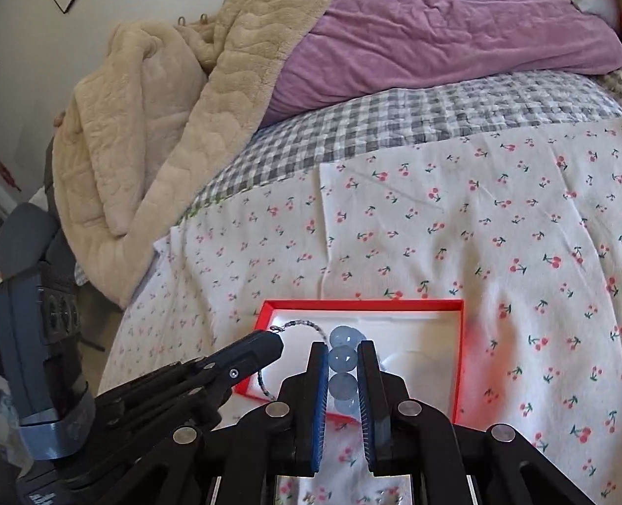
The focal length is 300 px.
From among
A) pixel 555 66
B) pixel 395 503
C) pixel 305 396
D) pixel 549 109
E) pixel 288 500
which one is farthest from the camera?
pixel 555 66

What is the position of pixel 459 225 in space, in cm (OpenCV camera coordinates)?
(14.7, -2.9, 27.6)

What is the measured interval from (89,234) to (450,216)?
2.992 feet

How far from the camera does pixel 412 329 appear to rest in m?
0.212

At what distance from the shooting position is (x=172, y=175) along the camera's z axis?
23.45 inches

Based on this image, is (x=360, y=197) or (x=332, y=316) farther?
(x=360, y=197)

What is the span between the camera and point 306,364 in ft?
0.781

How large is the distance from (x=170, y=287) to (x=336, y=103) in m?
0.456

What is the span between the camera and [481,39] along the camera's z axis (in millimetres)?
372

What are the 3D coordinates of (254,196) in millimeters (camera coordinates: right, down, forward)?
(-82, -80, 428)

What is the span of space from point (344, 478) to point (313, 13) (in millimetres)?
710

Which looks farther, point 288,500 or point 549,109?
point 549,109

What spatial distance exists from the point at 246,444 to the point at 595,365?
0.247m

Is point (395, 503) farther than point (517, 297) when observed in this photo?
No

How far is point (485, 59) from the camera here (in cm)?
37.9

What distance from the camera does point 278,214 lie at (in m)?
0.402

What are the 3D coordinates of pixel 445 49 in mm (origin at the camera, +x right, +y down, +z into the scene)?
(221, -365, 409)

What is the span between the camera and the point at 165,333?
426 millimetres

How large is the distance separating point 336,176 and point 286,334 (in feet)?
0.668

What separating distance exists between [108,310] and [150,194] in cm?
134.2

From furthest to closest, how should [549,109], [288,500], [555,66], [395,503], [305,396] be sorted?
[555,66] > [549,109] > [288,500] > [395,503] > [305,396]

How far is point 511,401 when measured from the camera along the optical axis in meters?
0.164

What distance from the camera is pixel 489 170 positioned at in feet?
0.925
